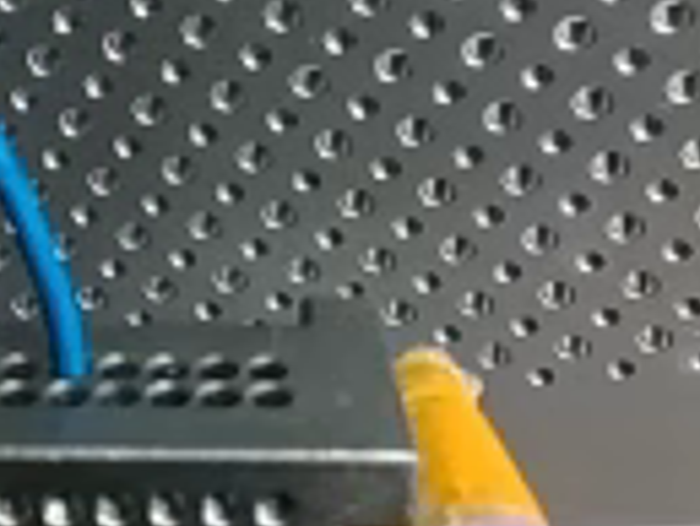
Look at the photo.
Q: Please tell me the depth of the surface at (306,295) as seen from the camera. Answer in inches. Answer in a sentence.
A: From the viewpoint of this photo, the surface at (306,295) is 17.0 inches away.
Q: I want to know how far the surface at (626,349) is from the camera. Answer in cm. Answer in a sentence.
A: In camera coordinates, the surface at (626,349) has a depth of 43.4 centimeters.
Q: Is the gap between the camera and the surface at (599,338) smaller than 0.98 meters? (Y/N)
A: Y
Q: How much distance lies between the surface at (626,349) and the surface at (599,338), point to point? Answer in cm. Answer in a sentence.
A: Between the surface at (626,349) and the surface at (599,338), the distance is 0.8 centimeters.
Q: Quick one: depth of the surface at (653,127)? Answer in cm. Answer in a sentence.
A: The surface at (653,127) lies at roughly 38.5 centimeters from the camera.
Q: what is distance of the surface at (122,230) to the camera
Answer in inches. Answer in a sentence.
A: From the lens, the surface at (122,230) is about 16.5 inches away.
